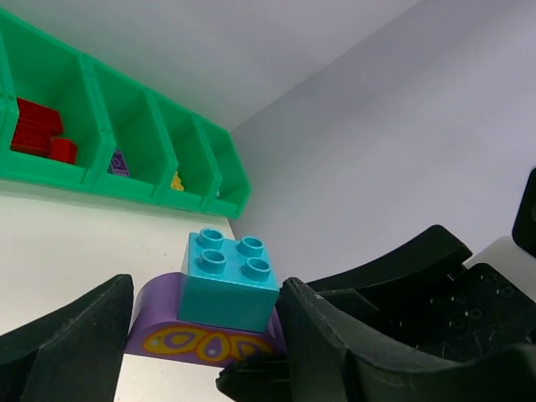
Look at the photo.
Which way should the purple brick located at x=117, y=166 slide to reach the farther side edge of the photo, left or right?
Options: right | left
right
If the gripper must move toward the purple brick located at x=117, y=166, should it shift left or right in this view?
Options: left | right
left
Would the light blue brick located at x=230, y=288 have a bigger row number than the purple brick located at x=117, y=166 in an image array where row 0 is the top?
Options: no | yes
yes
